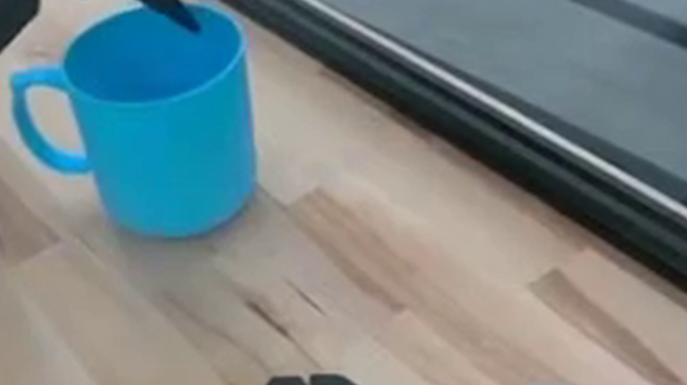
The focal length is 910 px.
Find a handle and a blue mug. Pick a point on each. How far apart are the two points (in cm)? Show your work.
Handle: at (71, 163), depth ≈ 46.4 cm
Blue mug: at (149, 79), depth ≈ 45.9 cm
Gap across the image ≈ 5.8 cm
Depth gap = 46.4 - 45.9 = 0.5 cm
Straight-line distance = √(gap across the image² + depth gap²) = √(5.8² + 0.5²) = 5.8 cm
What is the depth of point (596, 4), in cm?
208.5
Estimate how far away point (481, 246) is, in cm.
42.6
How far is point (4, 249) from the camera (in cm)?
46.9
